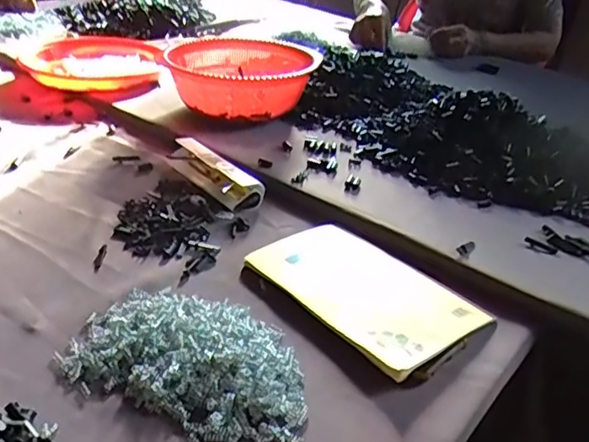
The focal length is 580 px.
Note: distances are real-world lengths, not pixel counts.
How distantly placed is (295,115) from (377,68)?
21.5 cm

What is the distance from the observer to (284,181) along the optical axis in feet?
2.443

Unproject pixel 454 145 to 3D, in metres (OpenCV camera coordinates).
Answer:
(0.219, -0.103, 0.789)

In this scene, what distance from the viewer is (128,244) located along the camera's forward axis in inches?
24.17

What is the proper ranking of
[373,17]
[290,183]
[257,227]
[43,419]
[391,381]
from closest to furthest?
1. [43,419]
2. [391,381]
3. [257,227]
4. [290,183]
5. [373,17]

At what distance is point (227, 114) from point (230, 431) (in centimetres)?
54.9

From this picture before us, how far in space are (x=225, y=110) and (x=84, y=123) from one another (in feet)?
0.742

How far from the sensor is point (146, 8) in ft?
4.574

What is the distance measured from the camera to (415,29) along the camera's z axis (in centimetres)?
168.3

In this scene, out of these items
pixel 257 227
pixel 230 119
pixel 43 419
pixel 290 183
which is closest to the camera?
pixel 43 419

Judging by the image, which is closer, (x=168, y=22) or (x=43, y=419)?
(x=43, y=419)

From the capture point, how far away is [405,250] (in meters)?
0.628

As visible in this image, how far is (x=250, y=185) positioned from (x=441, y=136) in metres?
0.287

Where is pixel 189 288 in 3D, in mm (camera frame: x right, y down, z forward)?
(-101, 64, 555)

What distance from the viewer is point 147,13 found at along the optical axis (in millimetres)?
1374

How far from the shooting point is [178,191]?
72.0 cm

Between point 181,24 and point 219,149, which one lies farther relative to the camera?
point 181,24

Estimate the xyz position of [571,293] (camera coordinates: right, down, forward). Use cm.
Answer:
(27.1, 7.1, 56.3)

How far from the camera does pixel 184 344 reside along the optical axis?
45.5cm

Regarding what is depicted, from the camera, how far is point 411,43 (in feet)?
5.172

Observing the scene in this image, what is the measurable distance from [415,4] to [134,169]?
1.205 m

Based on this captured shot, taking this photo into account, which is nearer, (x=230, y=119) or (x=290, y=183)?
(x=290, y=183)

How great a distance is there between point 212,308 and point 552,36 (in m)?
1.265
